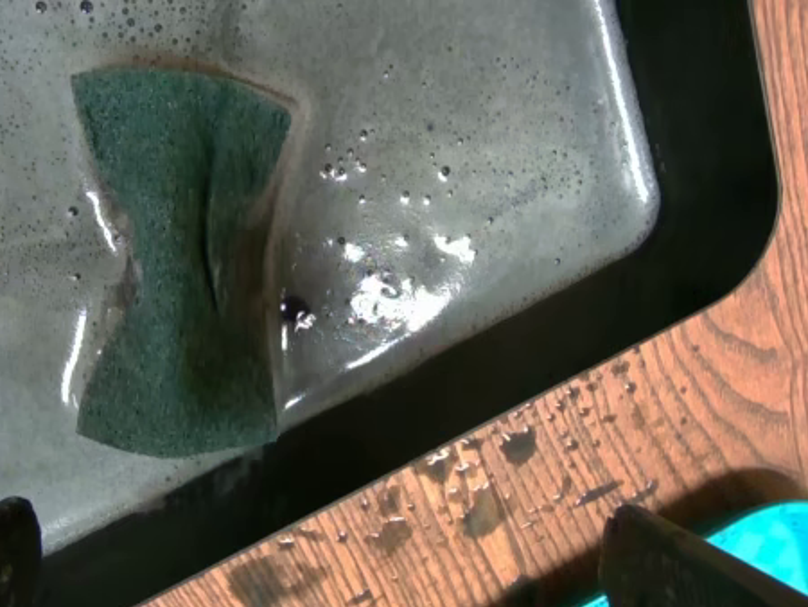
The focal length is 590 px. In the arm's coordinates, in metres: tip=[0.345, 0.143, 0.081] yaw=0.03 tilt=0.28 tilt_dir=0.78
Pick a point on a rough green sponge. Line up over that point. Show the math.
Rough green sponge: pixel (185, 133)
Spot straight below the gripper: (270, 396)
Error right in the image ≈ -0.018 m
Error up in the image ≈ 0.064 m
Image right, in the arm's axes = (cos(yaw), sin(yaw)) = (cos(0.03), sin(0.03)) = (1.000, 0.030)
Image up, in the arm's axes = (-sin(yaw), cos(yaw)) = (-0.030, 1.000)
Move = error right · image right + error up · image up = -0.018 · (1.000, 0.030) + 0.064 · (-0.030, 1.000) = (-0.020, 0.063) m
Target = tip + move = (0.345, 0.143) + (-0.020, 0.063) = (0.325, 0.206) m
Length of the move = √((-0.020)² + 0.063²) = 0.066 m
Already lined up (within 0.02 m)? 0.066 ≥ 0.02, so no
